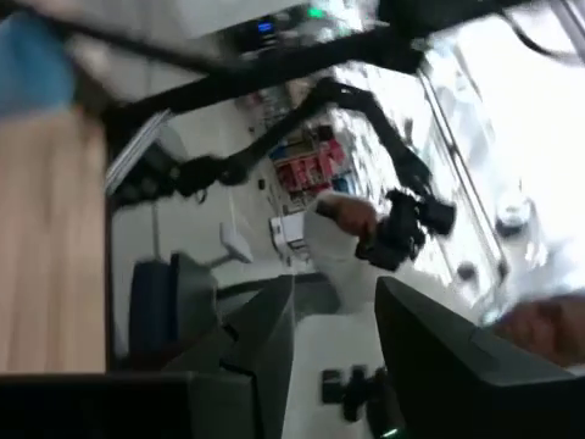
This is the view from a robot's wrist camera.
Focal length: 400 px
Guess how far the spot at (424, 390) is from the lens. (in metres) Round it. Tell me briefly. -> Close to 0.07 m.
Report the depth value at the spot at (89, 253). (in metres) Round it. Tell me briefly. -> I'd estimate 0.52 m.
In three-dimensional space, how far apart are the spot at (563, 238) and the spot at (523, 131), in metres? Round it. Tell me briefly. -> Somewhere around 0.86 m.
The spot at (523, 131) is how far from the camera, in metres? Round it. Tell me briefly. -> Roughly 3.00 m.
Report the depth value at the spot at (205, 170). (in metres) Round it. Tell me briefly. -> It's 0.84 m away.
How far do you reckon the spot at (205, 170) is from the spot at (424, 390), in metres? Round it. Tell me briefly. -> That's roughly 0.80 m.
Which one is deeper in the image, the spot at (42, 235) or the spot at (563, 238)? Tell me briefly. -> The spot at (563, 238) is deeper.
